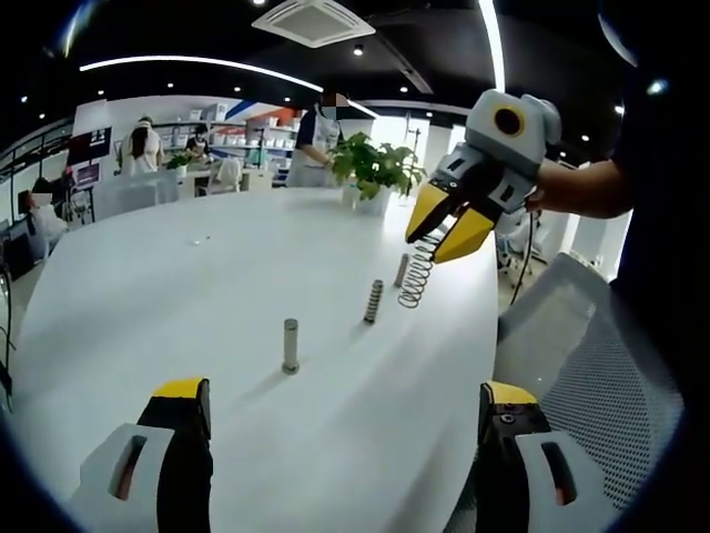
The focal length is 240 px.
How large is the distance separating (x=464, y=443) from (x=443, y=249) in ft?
0.552

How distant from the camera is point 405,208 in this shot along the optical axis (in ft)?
4.182

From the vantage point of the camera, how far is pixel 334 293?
13.60 inches

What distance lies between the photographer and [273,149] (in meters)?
4.400

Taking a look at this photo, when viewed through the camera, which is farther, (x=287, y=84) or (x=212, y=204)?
(x=287, y=84)

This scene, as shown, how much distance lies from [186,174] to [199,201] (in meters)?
2.218

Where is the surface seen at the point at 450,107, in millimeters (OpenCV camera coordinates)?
(2149, -3625, 3772)

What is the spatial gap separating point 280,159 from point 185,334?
4.990 meters

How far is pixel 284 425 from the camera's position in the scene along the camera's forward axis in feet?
0.500

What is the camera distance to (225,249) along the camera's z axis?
43.0cm

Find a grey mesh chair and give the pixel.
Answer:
(588,344)

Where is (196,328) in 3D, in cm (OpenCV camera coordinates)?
(-17.9, 6.1, 22.5)

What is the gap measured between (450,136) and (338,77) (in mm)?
2818

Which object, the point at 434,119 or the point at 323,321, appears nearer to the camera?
the point at 323,321

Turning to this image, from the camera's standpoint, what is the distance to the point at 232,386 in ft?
0.568

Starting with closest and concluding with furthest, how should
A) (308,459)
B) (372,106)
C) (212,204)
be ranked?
(308,459)
(212,204)
(372,106)

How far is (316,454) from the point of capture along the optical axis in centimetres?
13.5

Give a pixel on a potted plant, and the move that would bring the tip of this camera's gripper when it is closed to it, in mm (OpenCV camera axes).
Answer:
(375, 164), offset (89, -478, 706)

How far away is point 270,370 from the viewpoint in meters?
0.202
